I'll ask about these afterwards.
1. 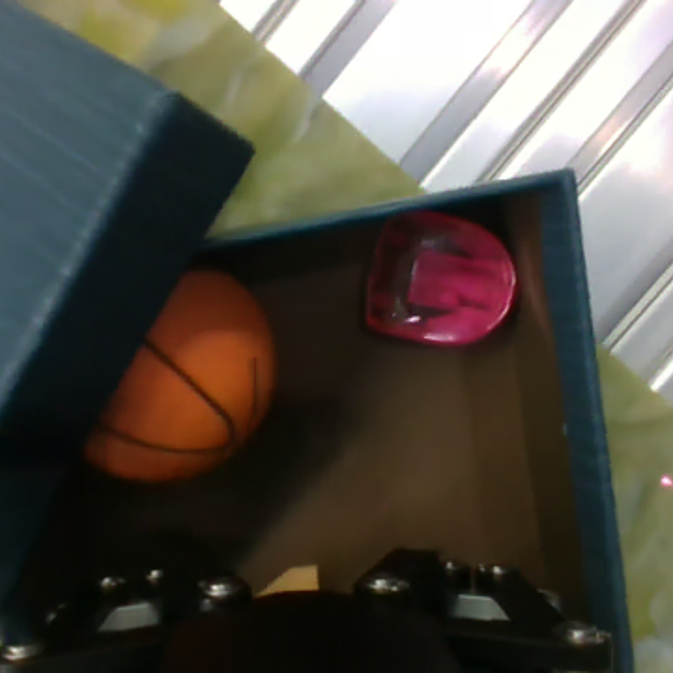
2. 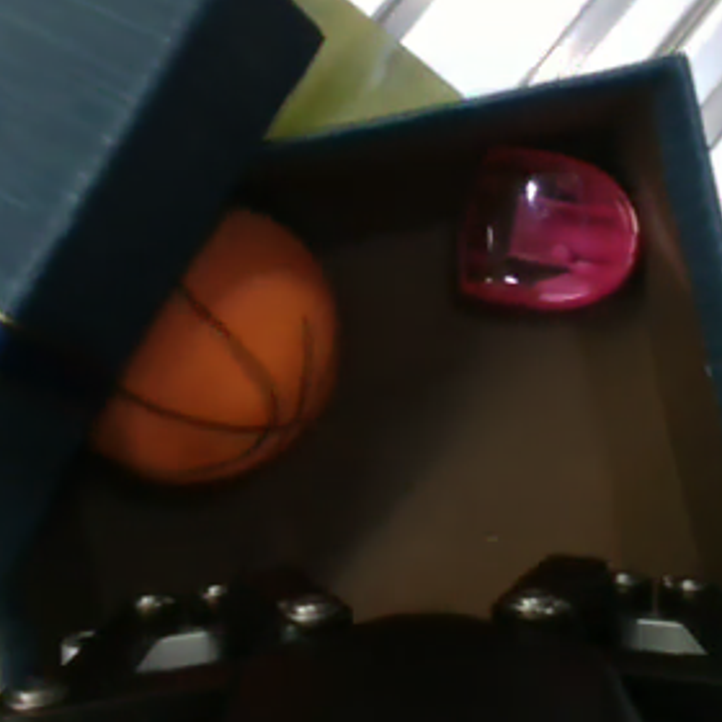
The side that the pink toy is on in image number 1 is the right.
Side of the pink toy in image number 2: right.
